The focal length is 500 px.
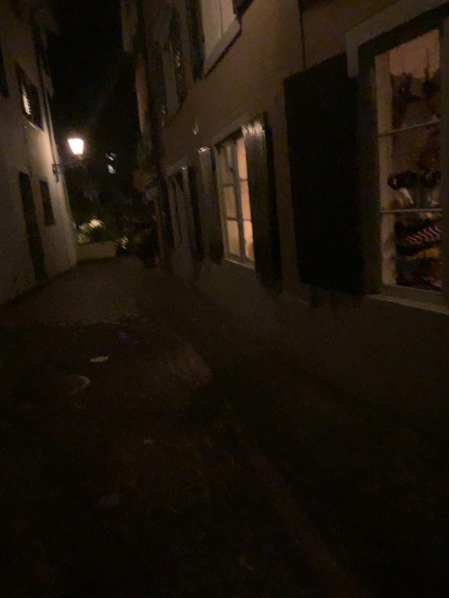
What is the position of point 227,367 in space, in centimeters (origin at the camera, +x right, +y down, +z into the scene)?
(3, 71, 474)

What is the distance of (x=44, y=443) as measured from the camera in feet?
11.6

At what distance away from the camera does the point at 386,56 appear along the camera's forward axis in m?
3.26

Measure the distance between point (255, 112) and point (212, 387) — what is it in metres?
2.49

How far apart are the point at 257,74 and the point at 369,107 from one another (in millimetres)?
1617

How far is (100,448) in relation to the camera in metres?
3.35

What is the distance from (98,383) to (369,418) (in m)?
2.57

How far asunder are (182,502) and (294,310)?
213cm

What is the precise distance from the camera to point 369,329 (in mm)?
3322

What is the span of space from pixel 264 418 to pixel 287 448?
0.48m

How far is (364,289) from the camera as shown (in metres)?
3.33

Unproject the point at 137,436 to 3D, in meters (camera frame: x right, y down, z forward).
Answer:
(-0.59, 1.00, 3.46)

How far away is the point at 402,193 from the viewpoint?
10.3 ft

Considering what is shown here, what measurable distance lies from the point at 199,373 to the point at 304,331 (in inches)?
42.6

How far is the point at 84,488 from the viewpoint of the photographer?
114 inches

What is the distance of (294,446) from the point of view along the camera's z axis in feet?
10.0

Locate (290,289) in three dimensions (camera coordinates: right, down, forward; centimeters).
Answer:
(57, -2, 430)

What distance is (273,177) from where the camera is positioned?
4.35m
